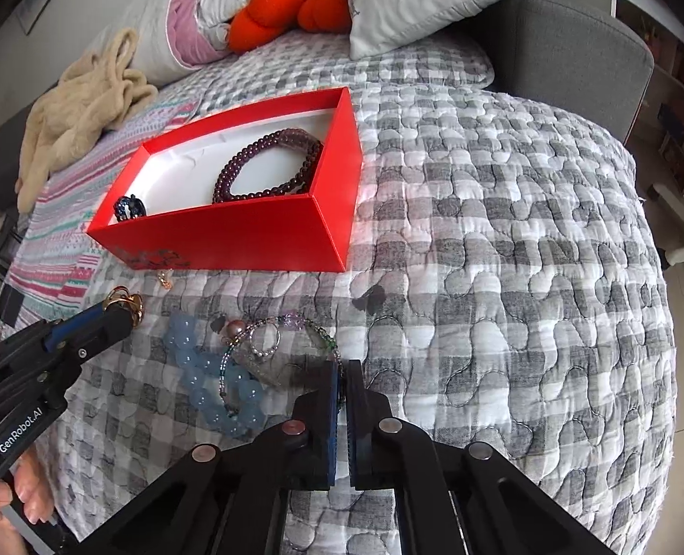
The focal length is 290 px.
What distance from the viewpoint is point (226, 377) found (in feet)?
0.441

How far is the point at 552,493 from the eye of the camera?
74 millimetres

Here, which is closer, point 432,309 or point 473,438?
point 473,438

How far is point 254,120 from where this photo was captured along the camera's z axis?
16.7 centimetres

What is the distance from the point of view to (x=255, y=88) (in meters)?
0.343

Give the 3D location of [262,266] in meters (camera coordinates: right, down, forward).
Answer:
(-0.045, -0.006, 0.158)

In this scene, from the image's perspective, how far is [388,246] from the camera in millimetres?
151

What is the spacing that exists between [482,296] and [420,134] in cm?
13.4

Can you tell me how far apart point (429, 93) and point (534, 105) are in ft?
0.341

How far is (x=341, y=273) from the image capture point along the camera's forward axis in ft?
0.493

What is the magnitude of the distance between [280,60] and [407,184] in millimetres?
415

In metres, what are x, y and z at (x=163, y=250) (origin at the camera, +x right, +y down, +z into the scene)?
(-0.112, -0.018, 0.156)

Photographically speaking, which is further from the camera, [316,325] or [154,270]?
[154,270]

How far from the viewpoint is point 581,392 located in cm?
9.2

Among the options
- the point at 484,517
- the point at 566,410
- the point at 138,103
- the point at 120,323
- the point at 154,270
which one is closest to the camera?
the point at 484,517

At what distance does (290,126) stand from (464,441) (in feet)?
0.618

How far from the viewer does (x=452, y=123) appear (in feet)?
0.635
